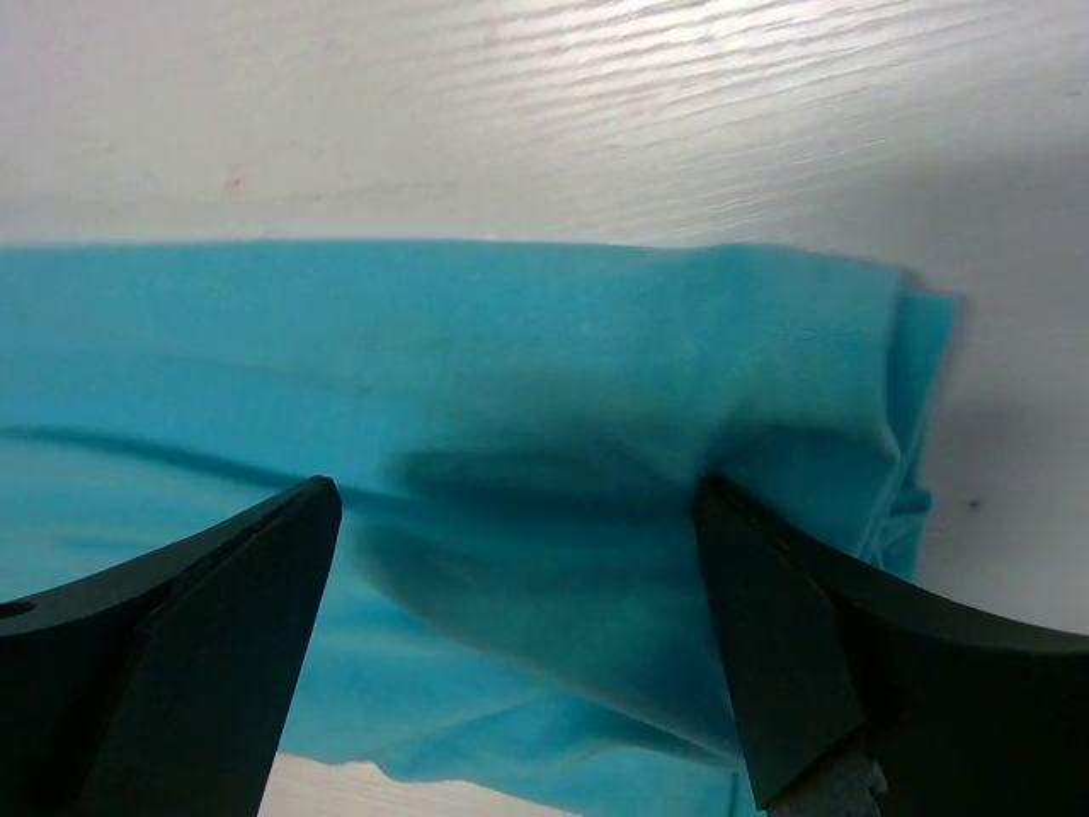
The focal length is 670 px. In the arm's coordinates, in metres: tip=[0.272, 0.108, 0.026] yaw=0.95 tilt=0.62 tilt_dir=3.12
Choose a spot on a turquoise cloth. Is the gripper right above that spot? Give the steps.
Turquoise cloth: pixel (516, 409)
Going straight down, the gripper lands at: (533, 474)
Offset right in the image: about -0.004 m
Offset up in the image: about 0.017 m
Image right, in the arm's axes = (cos(yaw), sin(yaw)) = (cos(0.95), sin(0.95)) = (0.582, 0.813)
Image up, in the arm's axes = (-sin(yaw), cos(yaw)) = (-0.813, 0.582)
Move = offset right * image right + offset up * image up = -0.004 * (0.582, 0.813) + 0.017 * (-0.813, 0.582) = (-0.016, 0.007) m
New position = tip + move = (0.272, 0.108) + (-0.016, 0.007) = (0.256, 0.115) m
Length of the move = sqrt((-0.016)^2 + 0.007^2) = 0.017 m
Lined up (within 0.02 m)? 0.017 < 0.02, so yes
